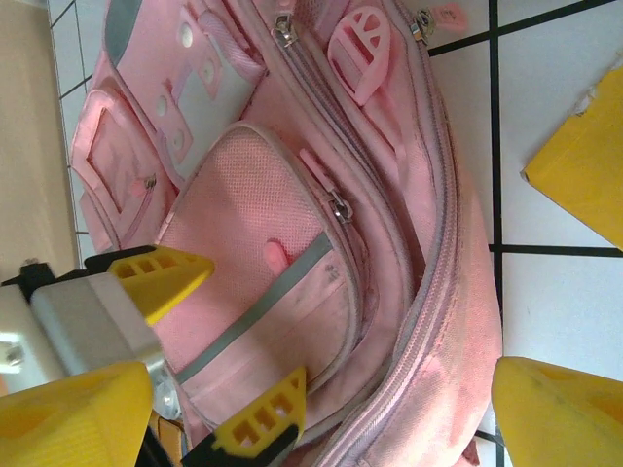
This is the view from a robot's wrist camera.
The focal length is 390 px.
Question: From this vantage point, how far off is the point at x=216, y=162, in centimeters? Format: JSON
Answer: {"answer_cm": 23.4}

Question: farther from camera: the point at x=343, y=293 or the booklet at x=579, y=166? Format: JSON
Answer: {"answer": "point at x=343, y=293"}

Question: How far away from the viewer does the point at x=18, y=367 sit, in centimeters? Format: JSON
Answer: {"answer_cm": 12.1}

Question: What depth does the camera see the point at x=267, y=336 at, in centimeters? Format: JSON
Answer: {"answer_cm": 22.9}

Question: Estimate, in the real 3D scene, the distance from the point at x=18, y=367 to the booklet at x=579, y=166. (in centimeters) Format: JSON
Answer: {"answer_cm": 21.3}

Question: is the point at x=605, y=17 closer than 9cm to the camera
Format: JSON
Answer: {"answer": false}

